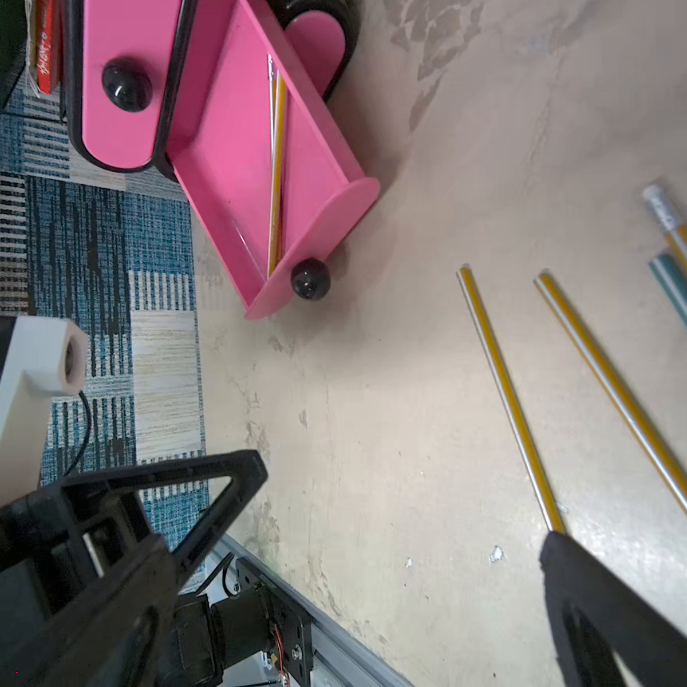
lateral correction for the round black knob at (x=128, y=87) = left
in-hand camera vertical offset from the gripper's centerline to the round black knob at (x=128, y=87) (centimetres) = 11.5 up
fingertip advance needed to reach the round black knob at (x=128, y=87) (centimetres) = 24.7
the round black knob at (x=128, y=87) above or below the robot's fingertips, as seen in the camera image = above
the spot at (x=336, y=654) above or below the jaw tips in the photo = below
